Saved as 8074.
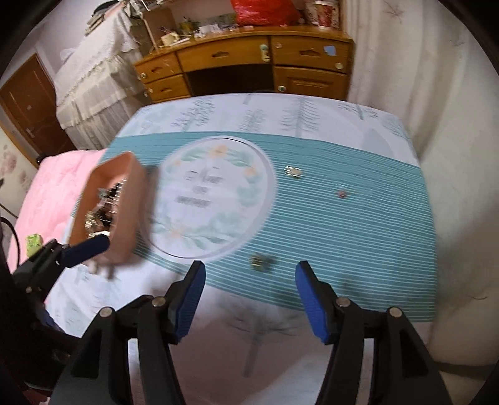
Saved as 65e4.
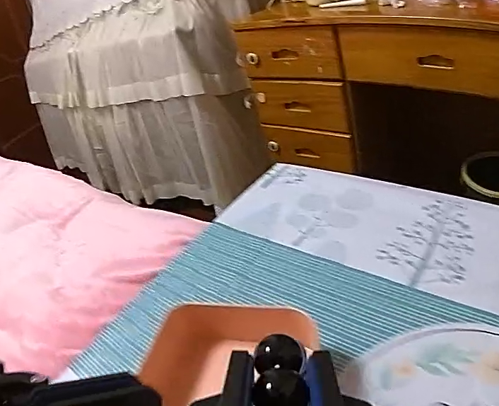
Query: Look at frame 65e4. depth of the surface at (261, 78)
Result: The distance between the camera and the surface at (261, 78) comes out to 1233 mm.
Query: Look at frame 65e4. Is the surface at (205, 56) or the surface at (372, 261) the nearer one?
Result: Between the surface at (205, 56) and the surface at (372, 261), the lens is nearest to the surface at (372, 261).
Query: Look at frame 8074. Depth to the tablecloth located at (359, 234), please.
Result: The range from the camera to the tablecloth located at (359, 234) is 190 mm.
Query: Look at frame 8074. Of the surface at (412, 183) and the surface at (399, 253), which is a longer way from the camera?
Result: Of the pair the surface at (412, 183) and the surface at (399, 253), the one farther out is the surface at (412, 183).
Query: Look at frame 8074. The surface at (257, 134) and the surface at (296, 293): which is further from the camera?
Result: Of the surface at (257, 134) and the surface at (296, 293), the one with the larger depth is the surface at (257, 134).
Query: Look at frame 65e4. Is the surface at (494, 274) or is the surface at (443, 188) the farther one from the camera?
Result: Measured from the camera, the farther of the surface at (494, 274) and the surface at (443, 188) is the surface at (443, 188).
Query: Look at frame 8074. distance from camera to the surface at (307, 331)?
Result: Relative to the camera, the surface at (307, 331) sits at a depth of 155 mm.
